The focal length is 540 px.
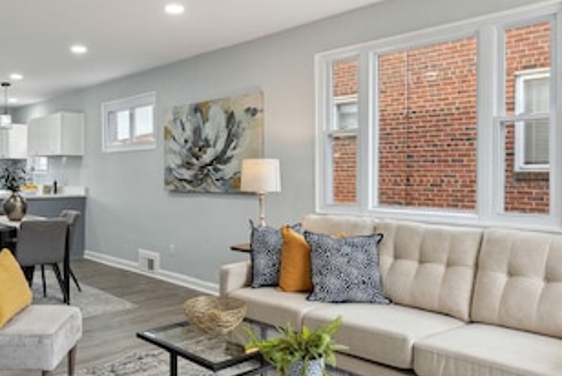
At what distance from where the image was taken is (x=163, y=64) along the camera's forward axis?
6.03 m

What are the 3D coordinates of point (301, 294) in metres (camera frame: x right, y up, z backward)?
(0.12, -0.68, -3.49)

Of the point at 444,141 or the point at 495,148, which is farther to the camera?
the point at 444,141

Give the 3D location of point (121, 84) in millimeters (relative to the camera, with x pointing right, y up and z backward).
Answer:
(-2078, 1332, -6745)

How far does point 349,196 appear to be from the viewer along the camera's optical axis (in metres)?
4.45

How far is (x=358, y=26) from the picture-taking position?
4.22 meters

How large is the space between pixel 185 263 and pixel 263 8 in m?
2.88

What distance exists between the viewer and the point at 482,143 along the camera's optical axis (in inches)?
144

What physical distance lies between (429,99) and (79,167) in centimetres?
529

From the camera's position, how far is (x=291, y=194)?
472 cm

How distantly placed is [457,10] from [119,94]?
4464mm

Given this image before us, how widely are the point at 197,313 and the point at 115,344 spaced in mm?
1576

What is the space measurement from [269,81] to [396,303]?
7.79ft

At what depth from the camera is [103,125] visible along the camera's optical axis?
23.3ft

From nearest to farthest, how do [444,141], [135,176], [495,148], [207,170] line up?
[495,148] → [444,141] → [207,170] → [135,176]

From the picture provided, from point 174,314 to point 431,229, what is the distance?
91.9 inches

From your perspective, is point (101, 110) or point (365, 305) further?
point (101, 110)

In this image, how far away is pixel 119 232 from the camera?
6792mm

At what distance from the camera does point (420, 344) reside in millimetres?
2701

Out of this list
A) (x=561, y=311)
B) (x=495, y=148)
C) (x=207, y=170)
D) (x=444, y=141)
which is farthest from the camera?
(x=207, y=170)

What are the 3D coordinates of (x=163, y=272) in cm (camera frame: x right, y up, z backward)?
(-136, -96, -602)

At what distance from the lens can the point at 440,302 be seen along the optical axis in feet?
10.7

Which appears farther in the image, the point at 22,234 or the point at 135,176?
the point at 135,176
